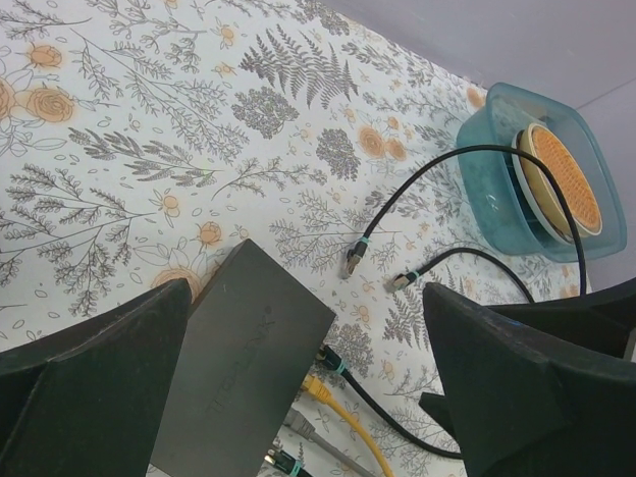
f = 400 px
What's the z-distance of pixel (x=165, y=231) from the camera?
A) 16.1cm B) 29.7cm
B)
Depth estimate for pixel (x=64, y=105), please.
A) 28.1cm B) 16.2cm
A)
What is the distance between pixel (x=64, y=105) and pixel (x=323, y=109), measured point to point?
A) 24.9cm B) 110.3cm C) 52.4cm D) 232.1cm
A)
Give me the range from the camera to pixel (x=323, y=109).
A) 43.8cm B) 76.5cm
A)
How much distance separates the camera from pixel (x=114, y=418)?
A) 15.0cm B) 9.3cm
B)
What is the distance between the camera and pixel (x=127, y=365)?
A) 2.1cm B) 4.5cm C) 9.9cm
C)
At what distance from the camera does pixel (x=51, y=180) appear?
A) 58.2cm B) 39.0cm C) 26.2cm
C)
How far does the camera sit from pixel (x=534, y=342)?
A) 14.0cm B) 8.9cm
B)
